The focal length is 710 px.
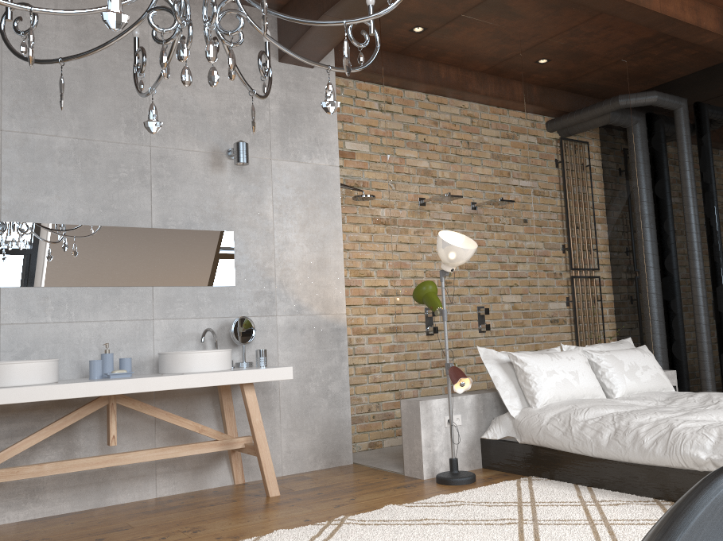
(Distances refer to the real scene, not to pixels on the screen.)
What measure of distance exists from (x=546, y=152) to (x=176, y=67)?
298cm

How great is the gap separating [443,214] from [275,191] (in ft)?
4.02

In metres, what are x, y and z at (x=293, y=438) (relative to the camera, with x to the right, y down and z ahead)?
(-0.47, 1.17, 4.97)

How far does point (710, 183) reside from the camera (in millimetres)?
6757

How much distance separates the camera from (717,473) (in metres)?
1.64

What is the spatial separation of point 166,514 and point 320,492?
895mm

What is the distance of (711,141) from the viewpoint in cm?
675

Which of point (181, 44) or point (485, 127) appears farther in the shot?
point (485, 127)

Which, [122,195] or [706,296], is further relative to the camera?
[706,296]

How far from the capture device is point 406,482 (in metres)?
4.46

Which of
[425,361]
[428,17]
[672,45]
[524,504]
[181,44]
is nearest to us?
[181,44]

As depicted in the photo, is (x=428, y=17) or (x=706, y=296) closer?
(x=428, y=17)

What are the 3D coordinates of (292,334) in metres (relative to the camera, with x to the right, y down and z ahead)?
(-0.49, 0.45, 5.04)

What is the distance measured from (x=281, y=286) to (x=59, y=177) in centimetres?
161

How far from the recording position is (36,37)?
4302 mm

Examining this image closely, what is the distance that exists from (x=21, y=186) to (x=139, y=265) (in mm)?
816

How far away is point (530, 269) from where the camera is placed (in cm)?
553

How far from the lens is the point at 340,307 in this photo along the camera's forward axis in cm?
528

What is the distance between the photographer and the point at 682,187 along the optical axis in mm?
6750

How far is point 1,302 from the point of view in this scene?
4.06 m

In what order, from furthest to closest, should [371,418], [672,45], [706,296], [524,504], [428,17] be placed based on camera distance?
[706,296]
[672,45]
[371,418]
[428,17]
[524,504]

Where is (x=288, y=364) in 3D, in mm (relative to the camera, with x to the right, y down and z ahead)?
(-515, 662, 5000)

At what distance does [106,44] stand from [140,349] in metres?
2.42
